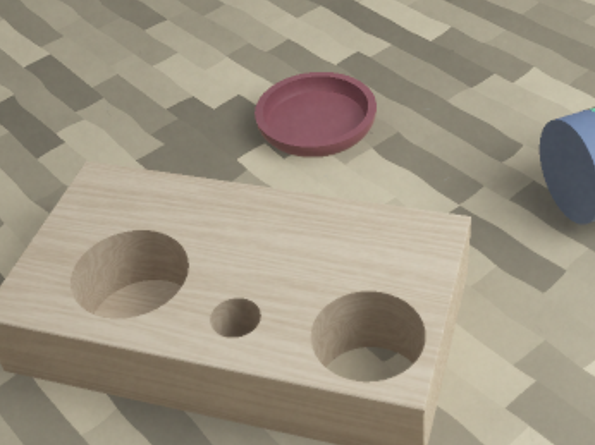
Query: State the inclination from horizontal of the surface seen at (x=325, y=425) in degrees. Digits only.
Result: 90
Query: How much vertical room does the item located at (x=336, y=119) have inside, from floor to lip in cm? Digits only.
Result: 0.8
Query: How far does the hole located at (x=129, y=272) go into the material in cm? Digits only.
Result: 3.1
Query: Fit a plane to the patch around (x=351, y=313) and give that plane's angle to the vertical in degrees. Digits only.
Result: 0
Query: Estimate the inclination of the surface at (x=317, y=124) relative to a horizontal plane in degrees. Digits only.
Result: 0
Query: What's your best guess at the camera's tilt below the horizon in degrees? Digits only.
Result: 44
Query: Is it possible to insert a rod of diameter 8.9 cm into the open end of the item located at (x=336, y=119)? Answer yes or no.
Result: no
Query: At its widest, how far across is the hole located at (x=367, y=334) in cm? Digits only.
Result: 4.2
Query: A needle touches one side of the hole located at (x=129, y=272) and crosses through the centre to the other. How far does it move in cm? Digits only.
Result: 4.8
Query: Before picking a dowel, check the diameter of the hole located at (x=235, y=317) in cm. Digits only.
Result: 1.9
